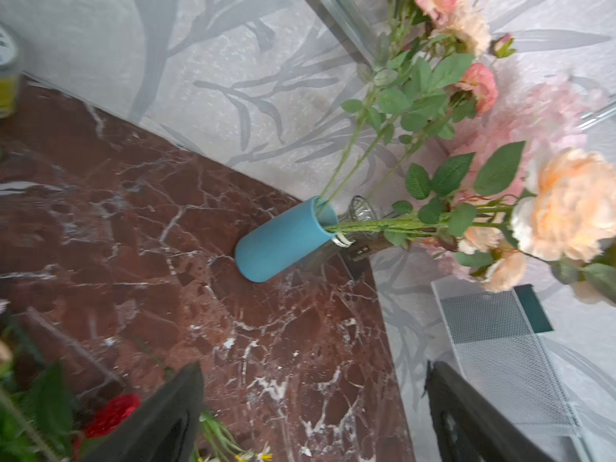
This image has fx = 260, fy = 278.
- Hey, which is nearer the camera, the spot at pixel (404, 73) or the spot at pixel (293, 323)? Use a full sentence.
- When the spot at pixel (404, 73) and the spot at pixel (293, 323) are compared by distance to the camera, the closer is the spot at pixel (404, 73).
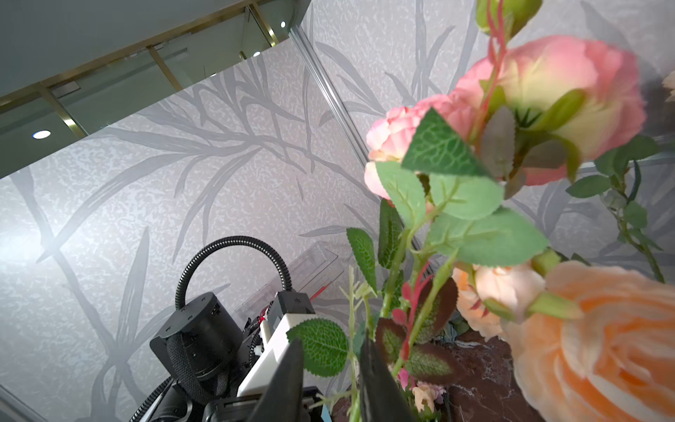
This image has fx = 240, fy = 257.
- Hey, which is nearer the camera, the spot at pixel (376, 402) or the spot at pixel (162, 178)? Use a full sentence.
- When the spot at pixel (376, 402) and the spot at pixel (162, 178) are compared by distance to the camera, the closer is the spot at pixel (376, 402).
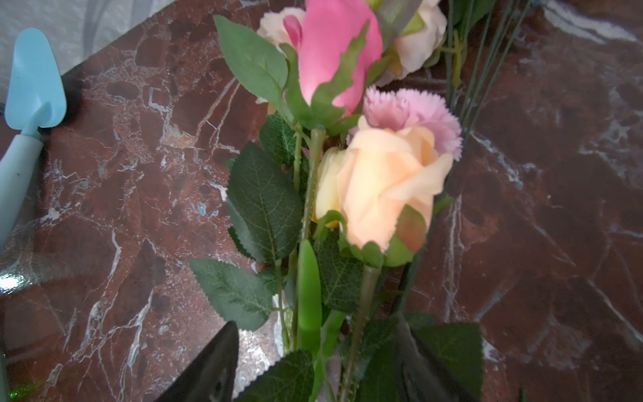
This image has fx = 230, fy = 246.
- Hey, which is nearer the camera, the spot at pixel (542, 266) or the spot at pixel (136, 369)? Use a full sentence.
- When the spot at pixel (542, 266) and the spot at pixel (136, 369) are compared by distance to the camera, the closer is the spot at pixel (542, 266).
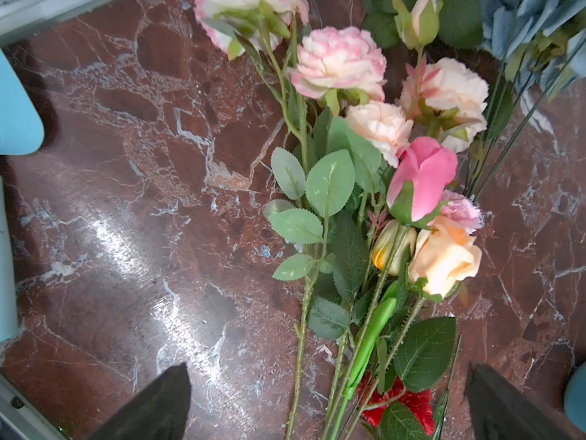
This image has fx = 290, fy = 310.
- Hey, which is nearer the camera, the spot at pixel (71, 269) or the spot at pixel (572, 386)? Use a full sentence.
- When the spot at pixel (71, 269) and the spot at pixel (572, 386) are compared by distance to the camera, the closer is the spot at pixel (71, 269).
